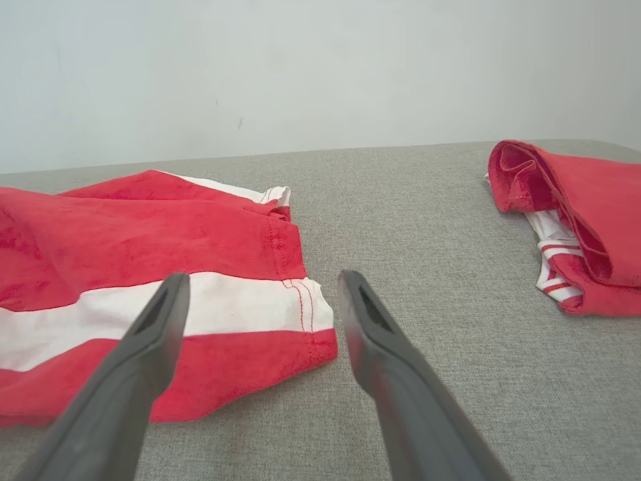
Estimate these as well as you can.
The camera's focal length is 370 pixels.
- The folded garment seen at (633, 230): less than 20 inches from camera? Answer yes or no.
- yes
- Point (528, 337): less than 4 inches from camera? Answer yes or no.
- no
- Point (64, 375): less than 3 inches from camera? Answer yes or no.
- no
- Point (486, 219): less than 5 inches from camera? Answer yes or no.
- no
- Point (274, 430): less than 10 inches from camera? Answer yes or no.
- yes
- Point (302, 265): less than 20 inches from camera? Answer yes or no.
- yes
